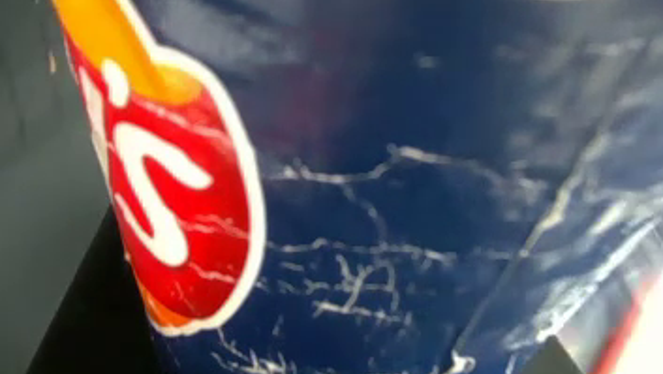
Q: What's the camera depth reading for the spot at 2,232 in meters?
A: 0.288 metres
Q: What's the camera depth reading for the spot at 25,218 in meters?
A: 0.295 metres
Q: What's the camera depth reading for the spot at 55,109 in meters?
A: 0.318 metres
